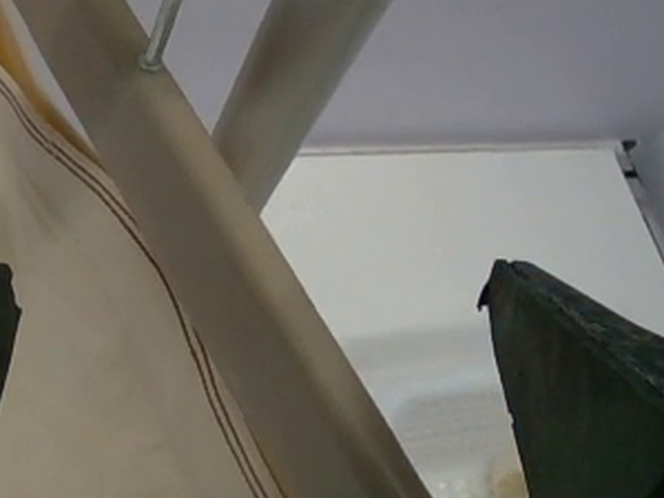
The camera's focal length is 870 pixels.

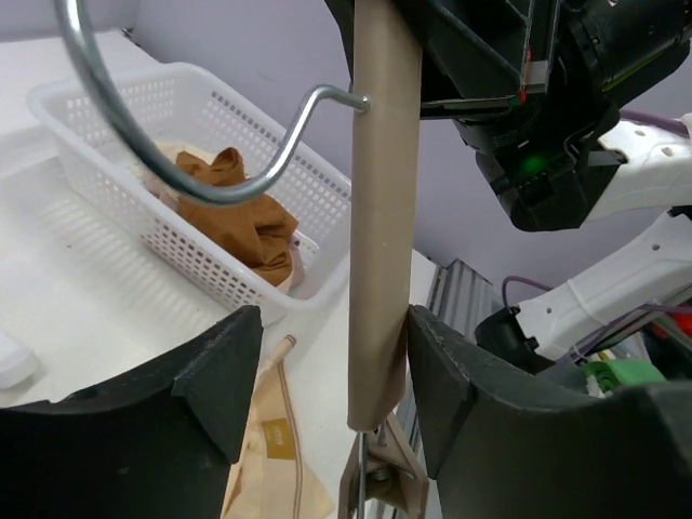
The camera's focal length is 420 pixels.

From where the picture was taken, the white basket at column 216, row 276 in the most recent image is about 42.8 centimeters away.
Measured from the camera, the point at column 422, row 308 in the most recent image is 13.6 centimeters away.
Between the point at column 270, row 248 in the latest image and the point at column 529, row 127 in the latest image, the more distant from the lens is the point at column 270, row 248 in the latest image.
